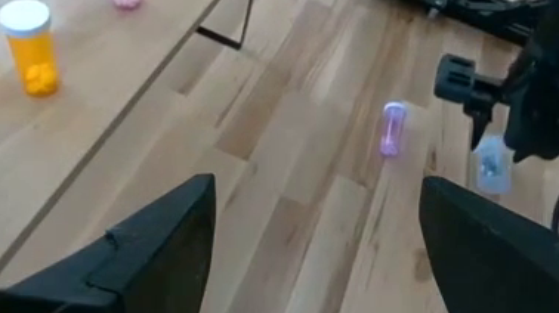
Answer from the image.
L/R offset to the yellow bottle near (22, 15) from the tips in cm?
left: 16.3
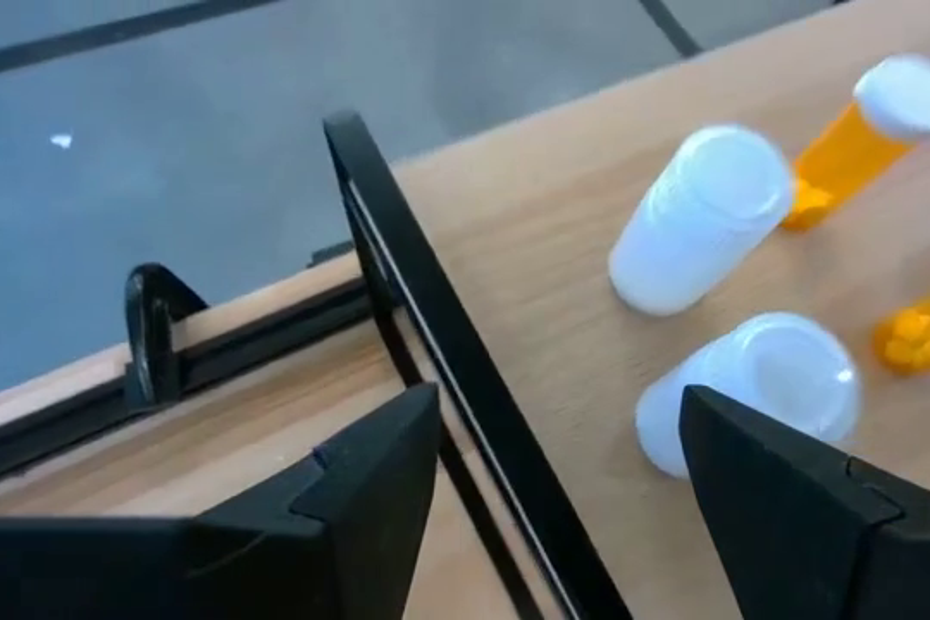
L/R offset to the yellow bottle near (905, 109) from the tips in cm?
right: 9.9
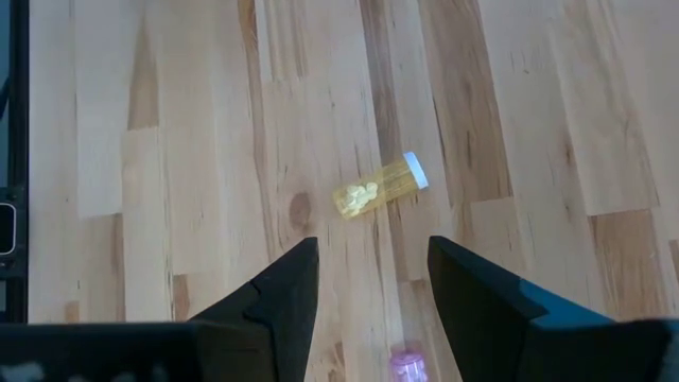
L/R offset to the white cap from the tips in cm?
right: 3.2
